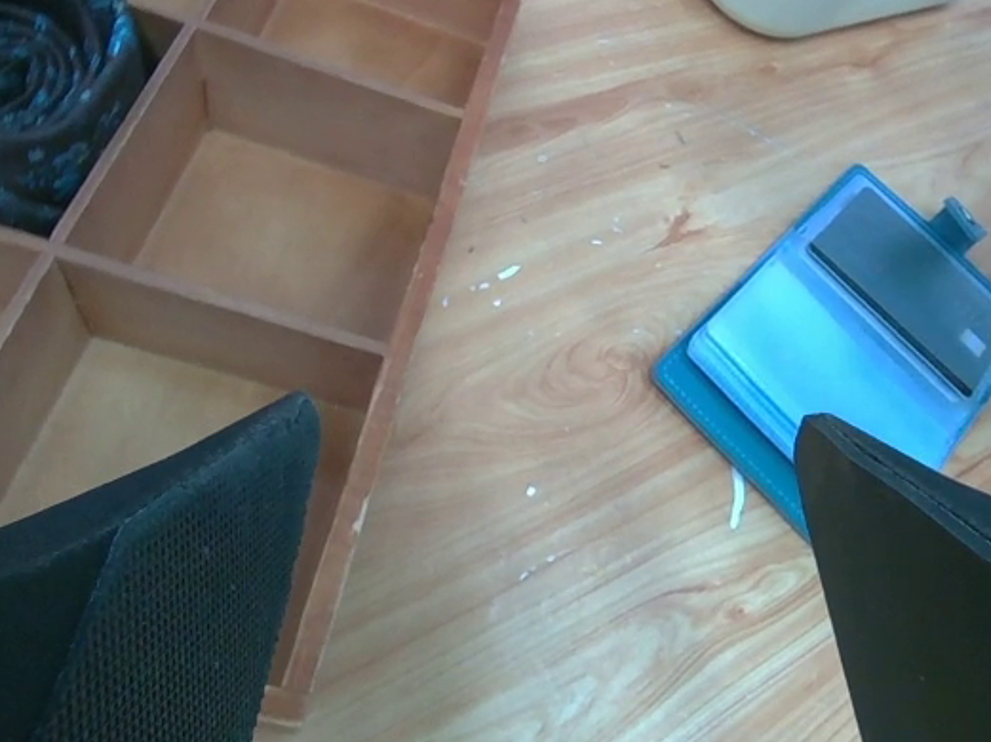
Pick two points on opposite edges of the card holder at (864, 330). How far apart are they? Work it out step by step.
True size ≈ 9.9 cm
Opposite edges: (766, 253), (953, 445)
Size in pixels = √((953 − 766)² + (445 − 253)²) = 268 px
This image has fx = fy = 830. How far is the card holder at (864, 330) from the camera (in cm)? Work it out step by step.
Depth = focal length × true size ÷ size in pixels = 830 × 9.9 ÷ 268 = 30.7 cm
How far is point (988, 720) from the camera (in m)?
0.083
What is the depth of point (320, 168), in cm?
28.0
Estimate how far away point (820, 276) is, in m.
0.320
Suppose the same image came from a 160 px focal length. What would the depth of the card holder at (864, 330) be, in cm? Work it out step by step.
Depth = focal length × true size ÷ size in pixels = 160 × 9.9 ÷ 268 = 5.9 cm
